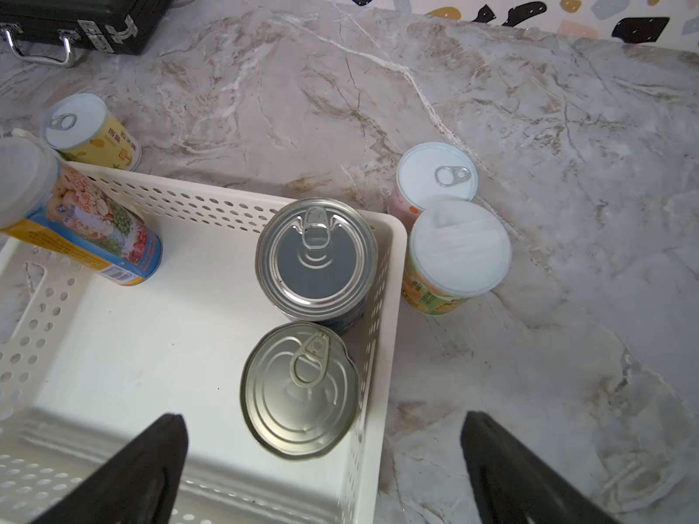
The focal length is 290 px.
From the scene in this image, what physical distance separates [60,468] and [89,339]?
0.107 metres

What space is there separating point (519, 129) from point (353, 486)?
405mm

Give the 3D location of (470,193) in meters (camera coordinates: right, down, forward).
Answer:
(0.110, -0.059, 0.281)

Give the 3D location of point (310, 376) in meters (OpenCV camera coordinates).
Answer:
(-0.025, 0.066, 0.181)

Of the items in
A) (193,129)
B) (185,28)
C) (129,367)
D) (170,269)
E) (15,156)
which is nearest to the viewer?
(15,156)

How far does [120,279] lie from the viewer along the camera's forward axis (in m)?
0.283

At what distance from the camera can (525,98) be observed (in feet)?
1.313

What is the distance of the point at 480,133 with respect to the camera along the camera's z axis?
380 mm

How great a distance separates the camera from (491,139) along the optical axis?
377mm

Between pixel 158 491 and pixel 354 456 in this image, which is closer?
pixel 158 491

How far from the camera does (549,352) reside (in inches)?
11.65

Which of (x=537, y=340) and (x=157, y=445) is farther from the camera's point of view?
(x=537, y=340)

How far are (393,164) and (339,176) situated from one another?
6.8 centimetres

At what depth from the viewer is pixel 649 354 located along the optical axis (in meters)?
0.299

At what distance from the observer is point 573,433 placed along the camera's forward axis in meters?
0.274

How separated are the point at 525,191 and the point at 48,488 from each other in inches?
19.67

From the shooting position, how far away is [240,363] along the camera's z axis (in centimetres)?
28.1

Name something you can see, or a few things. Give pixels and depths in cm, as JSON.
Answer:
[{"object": "white basket", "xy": [385, 317], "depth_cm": 21.9}, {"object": "pale-lidded yellow can", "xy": [62, 212], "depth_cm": 20.0}, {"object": "blue-labelled tin", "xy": [316, 254], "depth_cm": 20.6}, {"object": "dark tin", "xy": [298, 391], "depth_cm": 17.9}]
